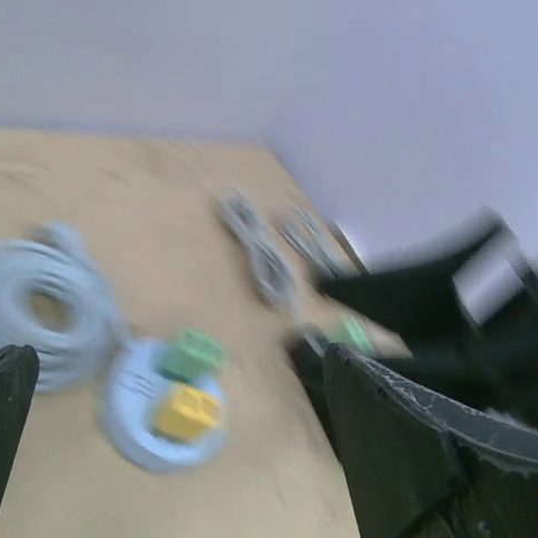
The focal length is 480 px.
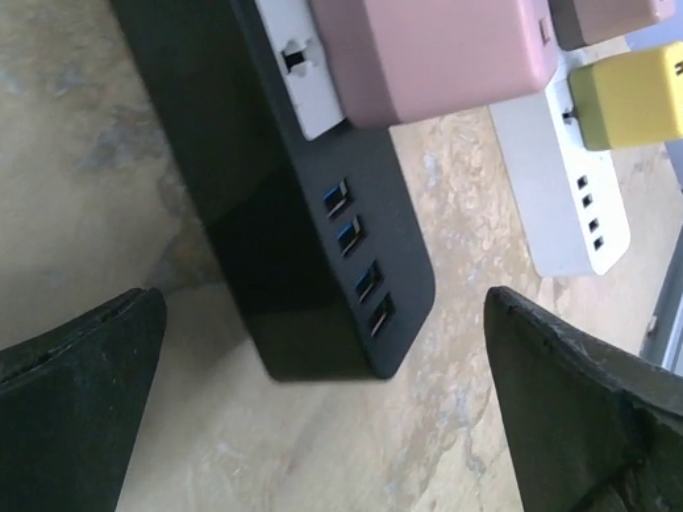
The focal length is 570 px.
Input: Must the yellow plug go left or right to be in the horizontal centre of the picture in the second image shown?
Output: Left
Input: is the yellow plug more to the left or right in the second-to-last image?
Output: Left
